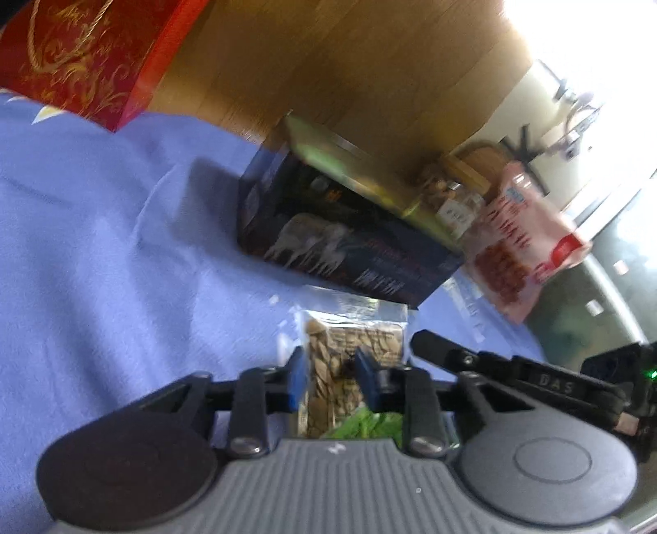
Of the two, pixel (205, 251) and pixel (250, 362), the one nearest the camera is pixel (250, 362).
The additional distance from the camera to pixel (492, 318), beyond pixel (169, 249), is 296 mm.
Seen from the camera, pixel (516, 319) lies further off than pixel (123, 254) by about 385 mm.
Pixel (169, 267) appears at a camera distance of 158 mm.
